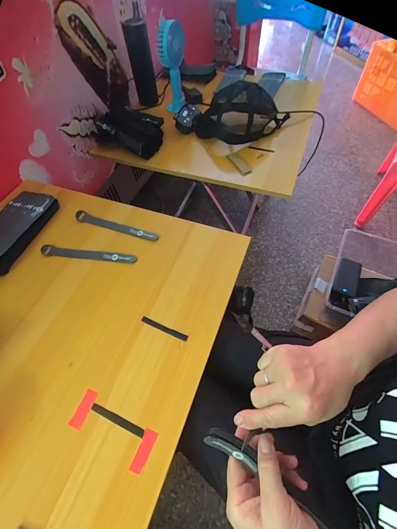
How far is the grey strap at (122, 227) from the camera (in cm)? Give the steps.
Edge pixels: (75, 214), (158, 238)
Real span: about 18.3 cm
Span in the image = sqrt((158 - 75)^2 + (238 - 214)^2) = 86 px
Focal length: about 250 px
Depth = focal length * real span / span in the image = 250 * 18.3 / 86 = 53.2 cm
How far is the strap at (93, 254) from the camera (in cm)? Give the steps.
Edge pixels: (40, 249), (137, 258)
Real span: about 19.2 cm
Span in the image = sqrt((137 - 40)^2 + (258 - 249)^2) = 97 px
Depth = focal length * real span / span in the image = 250 * 19.2 / 97 = 49.5 cm
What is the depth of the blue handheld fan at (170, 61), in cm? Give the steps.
Edge pixels: (170, 18), (171, 113)
Real span: about 27.8 cm
Span in the image = sqrt((171 - 170)^2 + (113 - 18)^2) = 95 px
Depth = focal length * real span / span in the image = 250 * 27.8 / 95 = 73.2 cm
